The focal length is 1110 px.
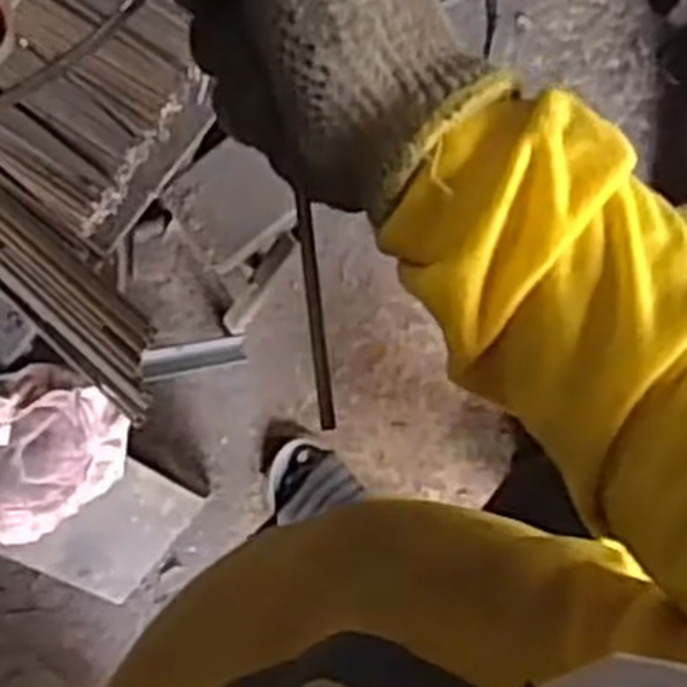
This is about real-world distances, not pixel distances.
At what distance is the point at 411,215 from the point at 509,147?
36 mm

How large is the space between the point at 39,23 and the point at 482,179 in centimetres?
67.1

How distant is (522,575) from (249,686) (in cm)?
11.7

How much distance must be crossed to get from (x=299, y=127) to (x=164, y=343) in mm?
1011

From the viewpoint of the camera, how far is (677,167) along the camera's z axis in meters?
1.354

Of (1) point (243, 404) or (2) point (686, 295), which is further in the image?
(1) point (243, 404)

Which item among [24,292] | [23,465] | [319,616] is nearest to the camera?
[319,616]

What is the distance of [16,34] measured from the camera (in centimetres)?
89.1

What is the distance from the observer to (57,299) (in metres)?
0.908

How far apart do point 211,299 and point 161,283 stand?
0.070 meters

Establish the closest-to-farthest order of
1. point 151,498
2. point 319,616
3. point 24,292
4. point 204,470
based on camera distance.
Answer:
point 319,616
point 24,292
point 151,498
point 204,470

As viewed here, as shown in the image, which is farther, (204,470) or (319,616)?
(204,470)

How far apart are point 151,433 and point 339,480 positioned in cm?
23.9

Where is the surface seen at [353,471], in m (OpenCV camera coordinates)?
(0.012, 0.155, 1.342)

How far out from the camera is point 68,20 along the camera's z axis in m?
0.894

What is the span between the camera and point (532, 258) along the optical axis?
0.328 metres

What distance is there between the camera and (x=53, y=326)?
912 mm

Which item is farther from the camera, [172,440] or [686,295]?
[172,440]

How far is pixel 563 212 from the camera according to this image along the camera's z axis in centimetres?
32.0

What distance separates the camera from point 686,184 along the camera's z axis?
4.456 feet

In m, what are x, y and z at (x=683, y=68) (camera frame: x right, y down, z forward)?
(0.397, -0.321, 1.297)

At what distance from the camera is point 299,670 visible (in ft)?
1.085

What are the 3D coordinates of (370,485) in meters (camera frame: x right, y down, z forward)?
(0.032, 0.172, 1.341)
